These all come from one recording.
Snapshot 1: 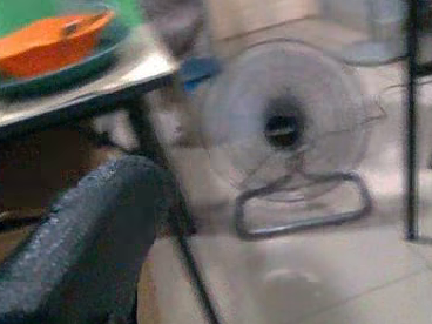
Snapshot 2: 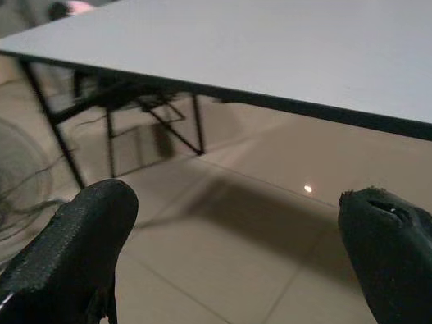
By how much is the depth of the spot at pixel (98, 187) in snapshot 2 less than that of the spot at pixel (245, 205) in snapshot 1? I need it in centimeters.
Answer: 137
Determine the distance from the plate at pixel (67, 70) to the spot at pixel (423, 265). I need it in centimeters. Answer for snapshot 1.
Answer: 90
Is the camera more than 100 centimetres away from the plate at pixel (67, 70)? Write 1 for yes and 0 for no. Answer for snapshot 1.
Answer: 0
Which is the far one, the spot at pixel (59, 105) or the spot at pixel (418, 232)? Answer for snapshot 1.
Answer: spot at pixel (418, 232)
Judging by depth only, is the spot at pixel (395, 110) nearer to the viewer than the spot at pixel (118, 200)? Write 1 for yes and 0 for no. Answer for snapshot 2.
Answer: 0
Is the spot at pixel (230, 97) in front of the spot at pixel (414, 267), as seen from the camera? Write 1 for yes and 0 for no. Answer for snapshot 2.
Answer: 0
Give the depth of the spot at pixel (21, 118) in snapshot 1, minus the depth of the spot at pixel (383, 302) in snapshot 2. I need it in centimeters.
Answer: 50
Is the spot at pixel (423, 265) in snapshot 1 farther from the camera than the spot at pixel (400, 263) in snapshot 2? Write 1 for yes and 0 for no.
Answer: 1
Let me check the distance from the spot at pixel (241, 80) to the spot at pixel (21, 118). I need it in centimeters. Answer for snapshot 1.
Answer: 69
